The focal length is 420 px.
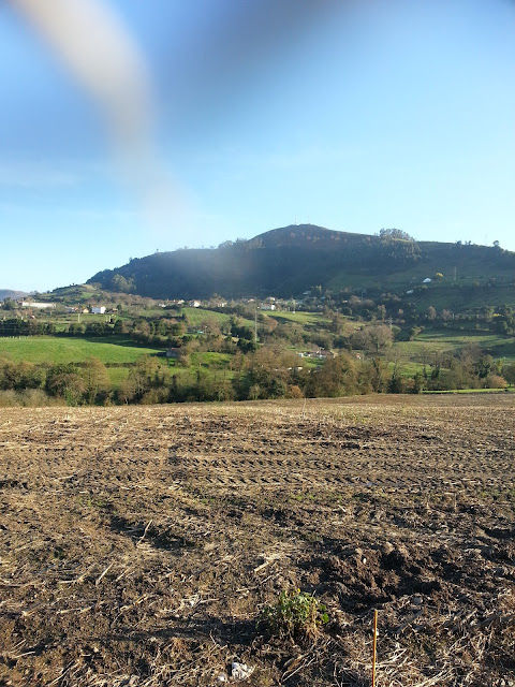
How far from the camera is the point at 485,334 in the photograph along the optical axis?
73062mm

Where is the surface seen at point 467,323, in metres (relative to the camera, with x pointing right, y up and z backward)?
(39.34, 3.72, -79.31)

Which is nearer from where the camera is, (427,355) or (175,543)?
(175,543)

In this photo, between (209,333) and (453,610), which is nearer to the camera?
(453,610)

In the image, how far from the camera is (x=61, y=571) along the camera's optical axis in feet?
16.5

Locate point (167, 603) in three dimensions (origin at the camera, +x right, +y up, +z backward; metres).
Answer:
(-0.93, -2.70, -4.38)

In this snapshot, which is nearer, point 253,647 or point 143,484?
point 253,647

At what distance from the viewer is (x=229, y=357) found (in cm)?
4750

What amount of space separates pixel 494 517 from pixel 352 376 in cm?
3545

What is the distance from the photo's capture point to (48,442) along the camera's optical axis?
1207cm

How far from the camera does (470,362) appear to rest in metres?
50.7

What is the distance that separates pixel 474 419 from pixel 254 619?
18.0 m

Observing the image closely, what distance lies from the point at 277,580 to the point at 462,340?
7282 cm

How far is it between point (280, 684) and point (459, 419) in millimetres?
17888

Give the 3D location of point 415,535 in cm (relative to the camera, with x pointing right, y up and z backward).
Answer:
(230, -279, -616)

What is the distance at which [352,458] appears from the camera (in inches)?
441

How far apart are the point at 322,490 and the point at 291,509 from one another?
150cm

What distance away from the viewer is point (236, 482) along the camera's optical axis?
28.8ft

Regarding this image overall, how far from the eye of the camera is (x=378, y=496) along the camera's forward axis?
7.97m

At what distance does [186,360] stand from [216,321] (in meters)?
27.2

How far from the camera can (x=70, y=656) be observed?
3615 mm

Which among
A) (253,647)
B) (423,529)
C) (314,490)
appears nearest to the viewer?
(253,647)

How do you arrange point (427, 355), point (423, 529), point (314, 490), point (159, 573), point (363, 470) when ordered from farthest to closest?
1. point (427, 355)
2. point (363, 470)
3. point (314, 490)
4. point (423, 529)
5. point (159, 573)
